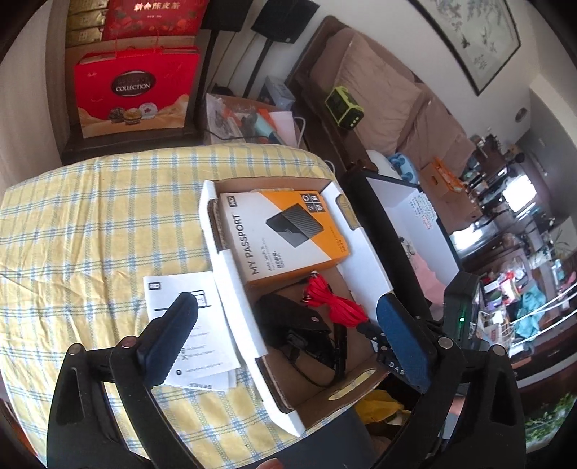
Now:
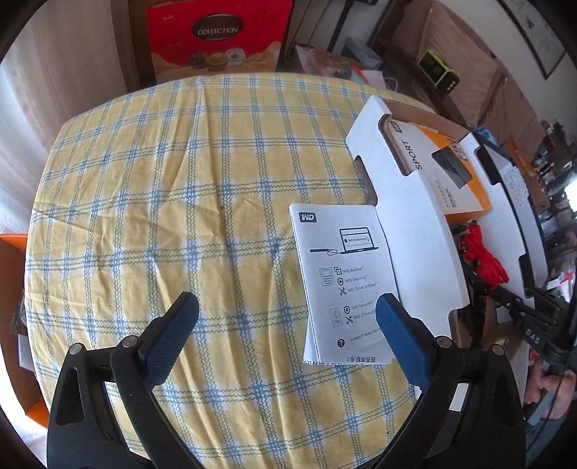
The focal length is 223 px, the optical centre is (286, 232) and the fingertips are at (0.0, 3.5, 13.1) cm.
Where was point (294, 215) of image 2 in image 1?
[145, 285]
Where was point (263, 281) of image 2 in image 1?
[130, 330]
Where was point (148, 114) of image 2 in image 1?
[61, 197]
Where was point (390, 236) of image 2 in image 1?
[222, 296]
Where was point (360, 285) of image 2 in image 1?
[194, 334]
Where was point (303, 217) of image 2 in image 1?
[151, 286]
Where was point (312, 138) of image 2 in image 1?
[171, 216]
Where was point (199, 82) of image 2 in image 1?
[96, 165]
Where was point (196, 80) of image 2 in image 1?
[94, 163]
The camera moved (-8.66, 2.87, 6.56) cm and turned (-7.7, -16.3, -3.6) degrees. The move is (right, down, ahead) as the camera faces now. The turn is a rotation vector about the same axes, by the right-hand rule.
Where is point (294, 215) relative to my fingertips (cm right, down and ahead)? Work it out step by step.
In image 1: (145, 285)
Lens distortion: too large to triangulate
Estimated depth ≈ 15.3 cm
Right of the camera = (x - centre x) · depth / focal length = (294 - 286) · 15.3 / 223 = 0.5 cm
Down from the camera = (y - centre y) · depth / focal length = (215 - 232) · 15.3 / 223 = -1.2 cm
Offset = (right, down, depth) - fingertips = (0.5, -1.2, 15.3) - (0.0, 3.5, 13.1) = (0.5, -4.7, 2.2) cm
If I closed now, would that point be between the fingertips? no
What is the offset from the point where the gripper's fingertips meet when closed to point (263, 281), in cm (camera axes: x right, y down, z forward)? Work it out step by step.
In image 1: (130, 330)
Lens distortion: too large to triangulate
Estimated depth ≈ 14.0 cm
Right of the camera = (x - centre x) · depth / focal length = (263 - 286) · 14.0 / 223 = -1.4 cm
Down from the camera = (y - centre y) · depth / focal length = (281 - 232) · 14.0 / 223 = 3.1 cm
Offset = (right, down, depth) - fingertips = (-1.4, 3.1, 14.0) - (0.0, 3.5, 13.1) = (-1.4, -0.4, 0.9) cm
If I closed now, would that point be between the fingertips? maybe
